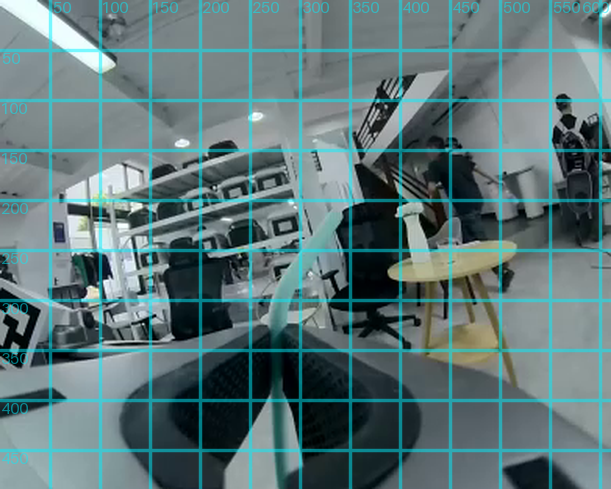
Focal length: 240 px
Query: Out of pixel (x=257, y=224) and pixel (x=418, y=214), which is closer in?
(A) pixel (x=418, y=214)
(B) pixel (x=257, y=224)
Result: A
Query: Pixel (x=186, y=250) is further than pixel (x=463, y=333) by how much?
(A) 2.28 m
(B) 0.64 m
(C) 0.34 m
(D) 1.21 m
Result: B
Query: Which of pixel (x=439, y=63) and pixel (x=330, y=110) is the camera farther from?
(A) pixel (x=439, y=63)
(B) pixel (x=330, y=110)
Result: B
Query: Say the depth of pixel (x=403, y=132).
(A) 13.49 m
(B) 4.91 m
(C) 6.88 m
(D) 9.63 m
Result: B
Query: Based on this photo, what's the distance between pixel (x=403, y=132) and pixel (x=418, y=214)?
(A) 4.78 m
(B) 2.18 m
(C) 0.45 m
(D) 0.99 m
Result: A
